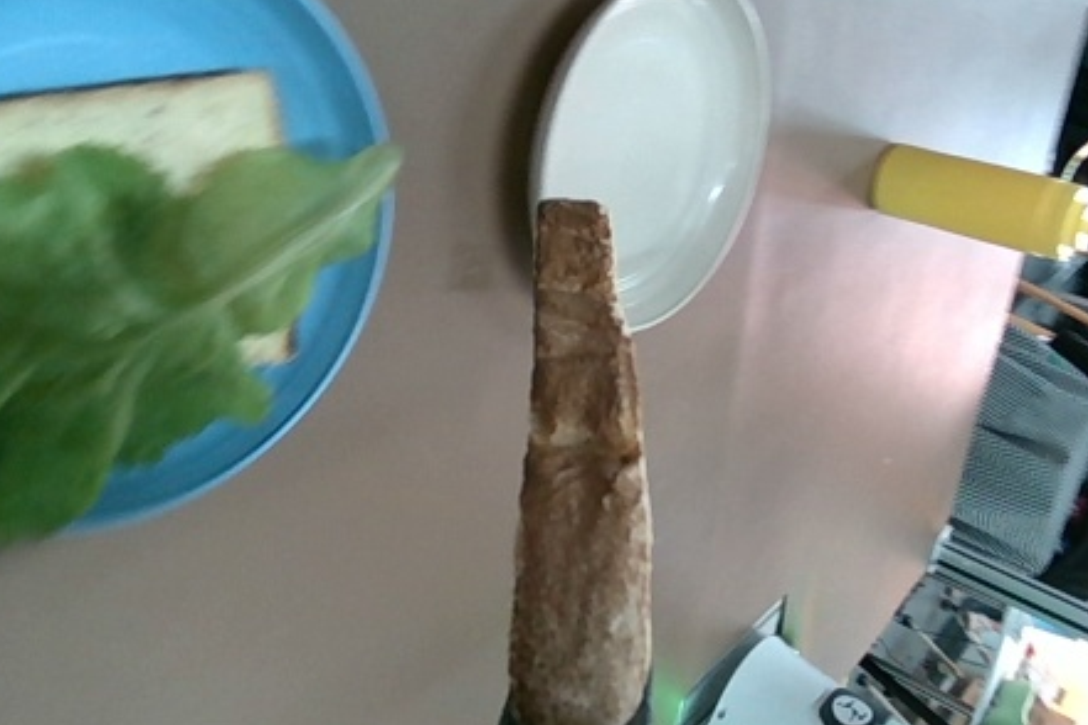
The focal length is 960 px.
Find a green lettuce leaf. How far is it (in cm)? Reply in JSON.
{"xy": [53, 316], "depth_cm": 27.9}
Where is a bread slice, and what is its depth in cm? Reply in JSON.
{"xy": [178, 122], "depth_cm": 31.4}
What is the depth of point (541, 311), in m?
0.160
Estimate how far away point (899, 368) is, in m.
1.082
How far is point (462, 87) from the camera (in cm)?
42.5
